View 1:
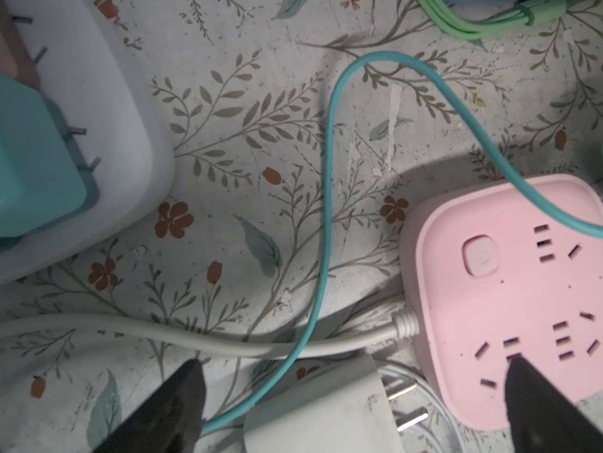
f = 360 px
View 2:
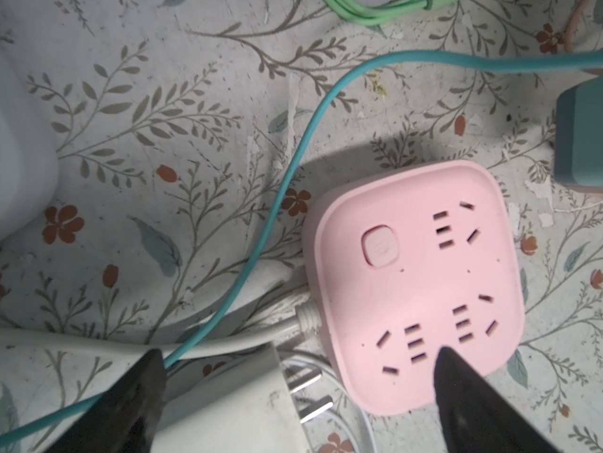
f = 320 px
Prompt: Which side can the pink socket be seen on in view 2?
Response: Right

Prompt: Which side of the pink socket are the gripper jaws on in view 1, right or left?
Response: Left

